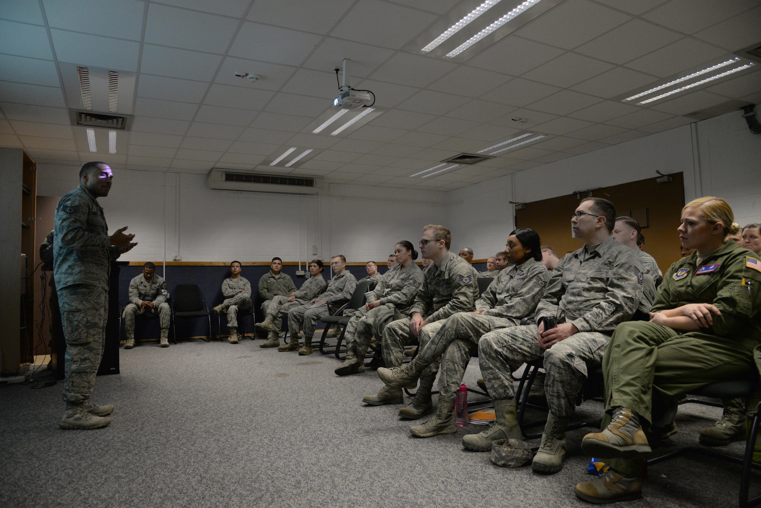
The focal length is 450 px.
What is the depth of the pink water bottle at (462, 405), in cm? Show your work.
Edges: (461, 383), (461, 427)
Physical size ≈ 25.6 cm
Size in the image = 427 - 383 = 44 px
Distance = focal length · physical size / size in the image = 450 · 25.6 / 44 = 261.8 cm
